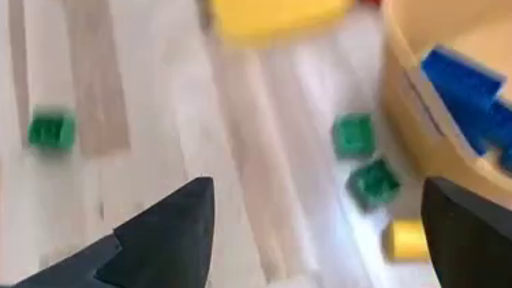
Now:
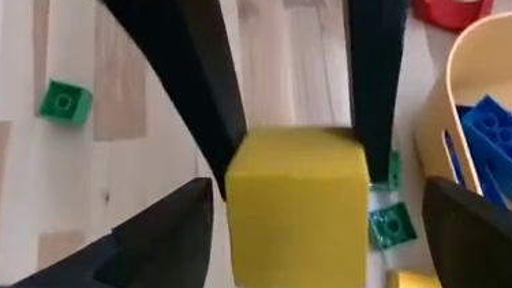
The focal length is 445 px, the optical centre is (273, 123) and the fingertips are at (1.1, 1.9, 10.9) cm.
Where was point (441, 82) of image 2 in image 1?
[390, 34]
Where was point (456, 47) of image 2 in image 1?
out of view
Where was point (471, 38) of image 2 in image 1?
out of view
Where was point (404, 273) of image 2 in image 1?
[397, 224]
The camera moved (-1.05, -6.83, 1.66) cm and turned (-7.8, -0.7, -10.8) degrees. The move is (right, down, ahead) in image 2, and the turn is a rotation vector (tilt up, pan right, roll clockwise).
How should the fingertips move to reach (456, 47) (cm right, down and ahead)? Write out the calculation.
Match in image 1: out of view, so can't triangulate
Depth by eye: about 28.5 cm
Right of the camera: about 11.8 cm
Down from the camera: about -5.0 cm
From the fingertips = (right, down, depth) - fingertips = (11.8, -5.0, 28.5) - (1.1, 1.9, 10.9) = (10.7, -6.9, 17.6) cm
Is that point where the fingertips would close? no
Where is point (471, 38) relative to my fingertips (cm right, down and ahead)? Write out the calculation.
Match in image 1: out of view, so can't triangulate
Depth by eye: about 29.7 cm
Right of the camera = (x - centre x) * depth / focal length = (471 - 273) * 29.7 / 445 = 13.2 cm
Down from the camera = (y - centre y) * depth / focal length = (38 - 123) * 29.7 / 445 = -5.7 cm
From the fingertips = (right, down, depth) - fingertips = (13.2, -5.7, 29.7) - (1.1, 1.9, 10.9) = (12.1, -7.6, 18.8) cm
Is that point where the fingertips would close? no
